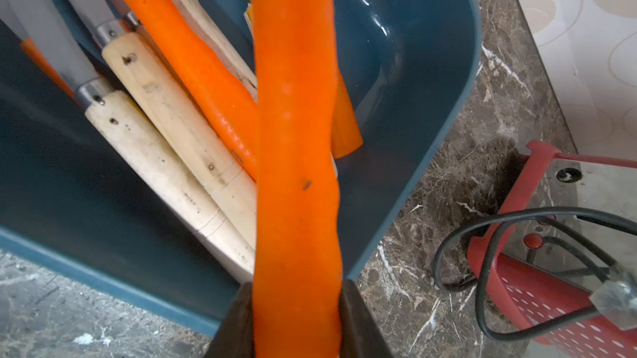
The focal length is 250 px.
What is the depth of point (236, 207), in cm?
13.4
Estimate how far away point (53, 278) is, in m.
0.152
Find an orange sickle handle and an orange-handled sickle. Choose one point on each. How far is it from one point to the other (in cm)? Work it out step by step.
Orange sickle handle: pixel (29, 46), depth ≈ 12.4 cm
Orange-handled sickle: pixel (227, 104), depth ≈ 13.5 cm
Offset in the image plane ≈ 9.8 cm
Depth offset = 13.5 - 12.4 = 1.1 cm
Distance = sqrt(offset in the image plane^2 + depth offset^2) = sqrt(9.8^2 + 1.1^2) = 9.9 cm
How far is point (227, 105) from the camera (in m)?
0.135
